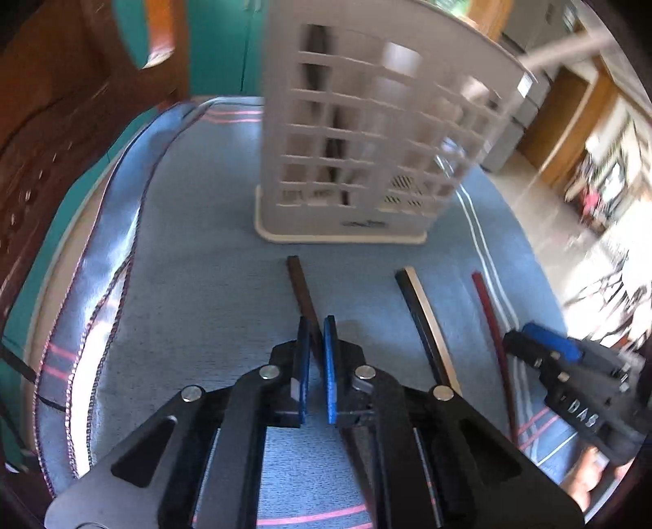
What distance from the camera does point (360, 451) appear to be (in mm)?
95

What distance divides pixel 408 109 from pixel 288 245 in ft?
0.353

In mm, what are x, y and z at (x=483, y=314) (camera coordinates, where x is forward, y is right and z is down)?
(155, 125, 38)

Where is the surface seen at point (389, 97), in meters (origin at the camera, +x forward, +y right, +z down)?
(0.090, 0.032, -0.074)

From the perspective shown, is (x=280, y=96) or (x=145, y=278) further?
(x=145, y=278)

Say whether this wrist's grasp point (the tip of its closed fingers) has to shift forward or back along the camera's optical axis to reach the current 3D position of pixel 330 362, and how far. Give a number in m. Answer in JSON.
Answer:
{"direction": "back", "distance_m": 0.045}

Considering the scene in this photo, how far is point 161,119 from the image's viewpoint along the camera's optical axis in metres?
0.234

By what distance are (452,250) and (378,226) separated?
0.072 m

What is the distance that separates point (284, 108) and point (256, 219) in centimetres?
8.7

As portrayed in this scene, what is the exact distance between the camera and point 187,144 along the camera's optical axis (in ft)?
0.695

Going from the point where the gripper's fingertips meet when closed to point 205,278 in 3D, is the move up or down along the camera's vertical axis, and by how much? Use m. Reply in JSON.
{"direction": "up", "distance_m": 0.026}

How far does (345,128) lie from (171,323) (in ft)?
0.428

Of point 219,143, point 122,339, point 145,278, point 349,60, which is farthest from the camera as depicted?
point 219,143

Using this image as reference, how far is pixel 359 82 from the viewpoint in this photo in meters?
0.084

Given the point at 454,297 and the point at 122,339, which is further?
the point at 454,297

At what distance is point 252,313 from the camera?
0.128 meters

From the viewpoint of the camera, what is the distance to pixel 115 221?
141 millimetres

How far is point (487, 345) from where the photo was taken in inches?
5.57

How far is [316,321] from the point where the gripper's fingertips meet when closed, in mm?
4

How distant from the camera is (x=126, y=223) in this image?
143 mm

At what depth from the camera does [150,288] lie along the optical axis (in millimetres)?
120

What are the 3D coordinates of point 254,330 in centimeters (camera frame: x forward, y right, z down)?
(12.3, -3.2, 3.5)

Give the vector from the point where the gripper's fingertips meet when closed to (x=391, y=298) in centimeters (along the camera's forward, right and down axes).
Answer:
(2.1, 4.7, -1.3)

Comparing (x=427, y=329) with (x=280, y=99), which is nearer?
(x=280, y=99)

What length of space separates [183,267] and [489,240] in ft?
0.833

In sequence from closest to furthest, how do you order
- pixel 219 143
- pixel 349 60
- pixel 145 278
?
pixel 349 60, pixel 145 278, pixel 219 143

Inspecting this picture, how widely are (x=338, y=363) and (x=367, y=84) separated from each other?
11.2 cm
